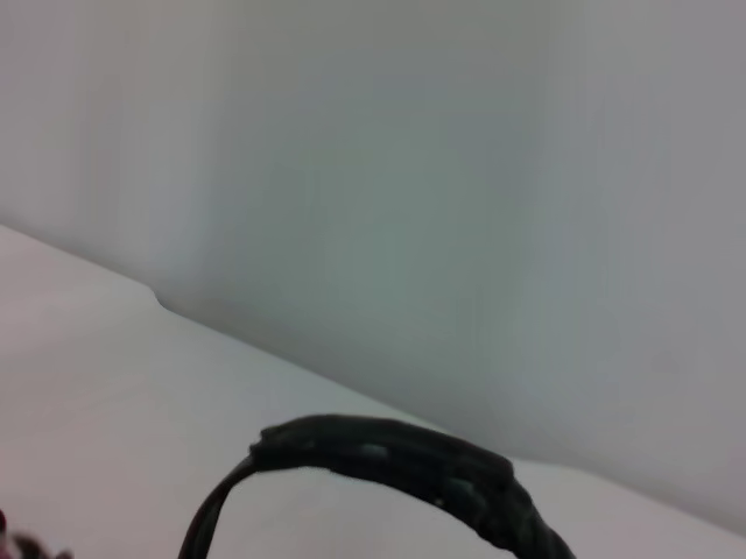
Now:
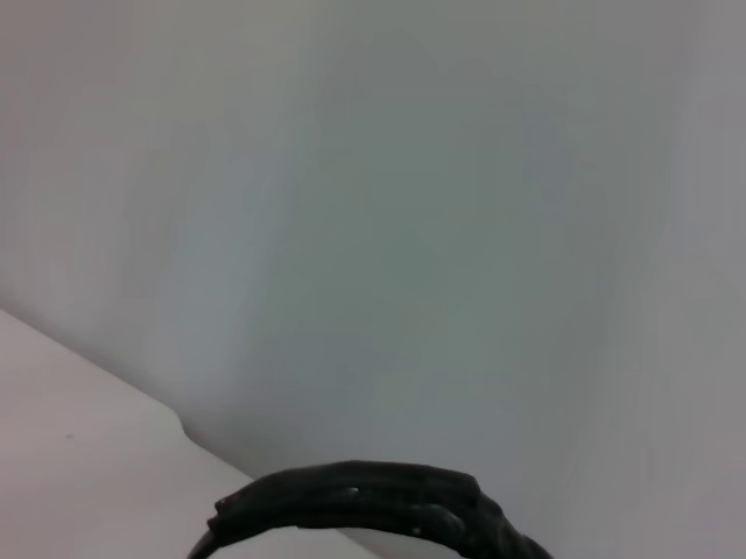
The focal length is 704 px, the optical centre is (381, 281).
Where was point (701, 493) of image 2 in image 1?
[619, 287]
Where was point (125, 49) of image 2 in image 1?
out of view
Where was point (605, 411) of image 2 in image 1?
[531, 227]
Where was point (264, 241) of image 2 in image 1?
[208, 112]
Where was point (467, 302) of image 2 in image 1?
[402, 143]
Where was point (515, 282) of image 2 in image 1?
[443, 116]
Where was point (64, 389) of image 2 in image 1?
[41, 275]
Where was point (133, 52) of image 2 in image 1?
out of view
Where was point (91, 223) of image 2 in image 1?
[46, 118]
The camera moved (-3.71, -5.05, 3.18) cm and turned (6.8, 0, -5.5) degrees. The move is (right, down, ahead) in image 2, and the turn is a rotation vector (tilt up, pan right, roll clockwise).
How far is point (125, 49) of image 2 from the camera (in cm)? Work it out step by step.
Match in image 1: out of view, so can't triangulate
Depth ≈ 64.3 cm
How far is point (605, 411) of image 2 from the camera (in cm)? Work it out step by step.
Match in image 1: (531, 227)
Lens distortion: small
Without the rotation = (531, 227) rotated by (-6.8, 0, 5.5) degrees = (531, 325)
Disparity in y = 325 - 411 = -86 px
Pixels from centre = 325 - 281 = 44 px
Depth = (focal length · move down - pixels from centre · move ahead) / disparity = (704 · (-5.05) - 44 · 3.18) / (-86) = (-3555.2 - 139.92) / (-86) = -3695.12 / (-86) = 43.0 cm
